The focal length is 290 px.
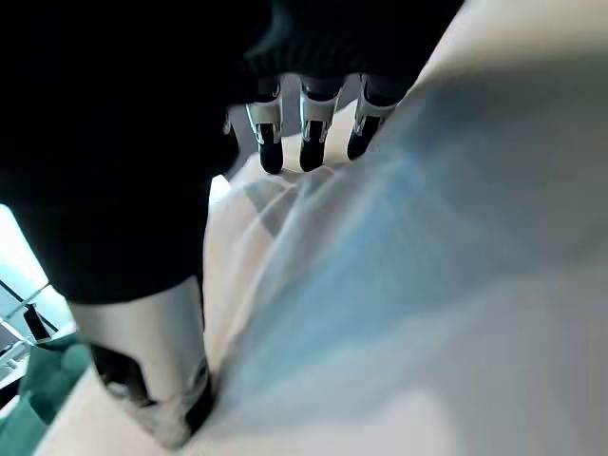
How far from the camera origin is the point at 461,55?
0.138m

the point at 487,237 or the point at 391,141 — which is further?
the point at 391,141

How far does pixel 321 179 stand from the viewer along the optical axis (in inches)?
5.67

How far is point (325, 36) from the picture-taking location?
0.061m

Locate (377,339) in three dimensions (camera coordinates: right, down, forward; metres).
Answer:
(0.023, 0.029, 0.083)

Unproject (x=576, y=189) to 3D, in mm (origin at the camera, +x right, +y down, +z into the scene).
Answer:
(78, -14, 79)

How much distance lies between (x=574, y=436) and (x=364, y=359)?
4.7cm

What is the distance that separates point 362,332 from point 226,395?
0.151 feet

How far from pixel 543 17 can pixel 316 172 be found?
10.0 cm

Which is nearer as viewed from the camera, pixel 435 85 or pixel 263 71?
pixel 263 71

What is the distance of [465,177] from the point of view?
10.2cm

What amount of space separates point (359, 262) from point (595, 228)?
62mm

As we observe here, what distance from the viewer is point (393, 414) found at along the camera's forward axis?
0.073m

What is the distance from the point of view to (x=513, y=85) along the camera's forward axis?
11.2 cm

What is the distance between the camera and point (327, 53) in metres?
0.068

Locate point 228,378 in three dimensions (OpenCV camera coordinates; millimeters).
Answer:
(-22, 45, 92)

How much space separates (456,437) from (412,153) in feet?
0.324

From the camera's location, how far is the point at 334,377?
82 mm

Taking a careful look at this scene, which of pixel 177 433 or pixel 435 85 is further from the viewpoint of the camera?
pixel 435 85

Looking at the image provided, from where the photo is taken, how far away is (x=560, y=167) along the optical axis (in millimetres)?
86

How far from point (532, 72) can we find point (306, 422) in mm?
150
